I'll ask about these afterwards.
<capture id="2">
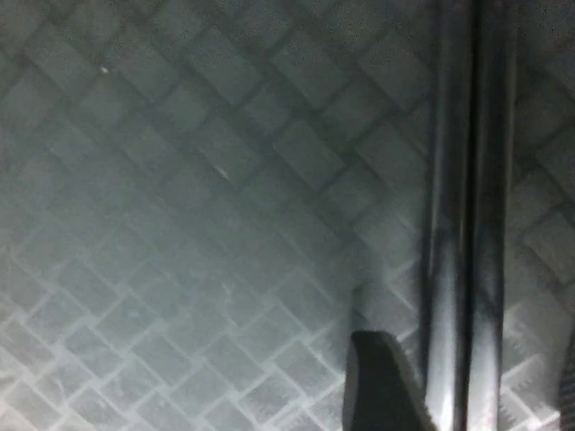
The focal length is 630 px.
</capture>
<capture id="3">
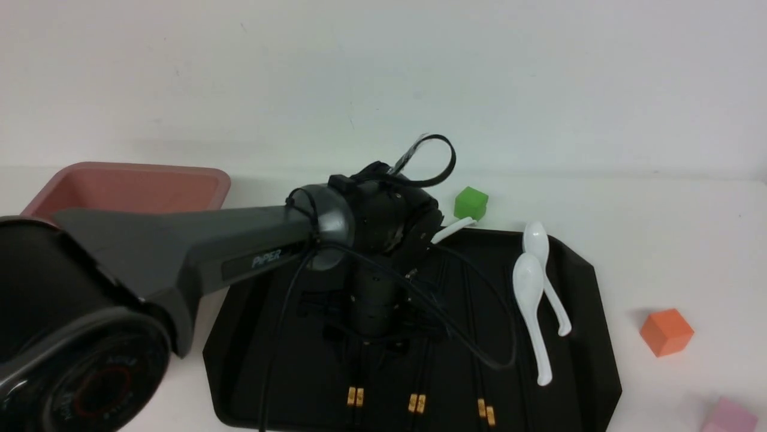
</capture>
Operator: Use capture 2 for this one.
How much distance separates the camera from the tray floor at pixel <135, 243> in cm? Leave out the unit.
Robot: 12.8
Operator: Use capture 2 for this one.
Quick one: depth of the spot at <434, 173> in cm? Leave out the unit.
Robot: 11.8
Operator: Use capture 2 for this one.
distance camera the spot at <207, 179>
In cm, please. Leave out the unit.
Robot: 12.3
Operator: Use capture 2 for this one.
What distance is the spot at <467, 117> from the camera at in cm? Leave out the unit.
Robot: 11.4
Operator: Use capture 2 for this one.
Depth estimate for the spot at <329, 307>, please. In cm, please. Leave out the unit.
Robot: 12.8
